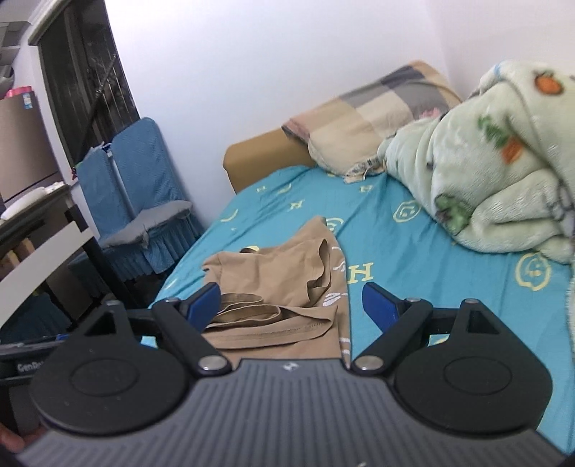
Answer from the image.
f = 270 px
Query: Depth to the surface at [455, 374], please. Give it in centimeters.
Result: roughly 4.6 centimeters
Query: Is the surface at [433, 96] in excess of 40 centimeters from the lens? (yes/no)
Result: yes
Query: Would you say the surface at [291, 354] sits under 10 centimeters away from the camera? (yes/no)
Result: no
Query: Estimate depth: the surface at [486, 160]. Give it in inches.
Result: roughly 11.9 inches
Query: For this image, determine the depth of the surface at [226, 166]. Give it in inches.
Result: roughly 44.8 inches
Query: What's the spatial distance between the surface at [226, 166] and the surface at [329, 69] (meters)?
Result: roughly 0.622 meters
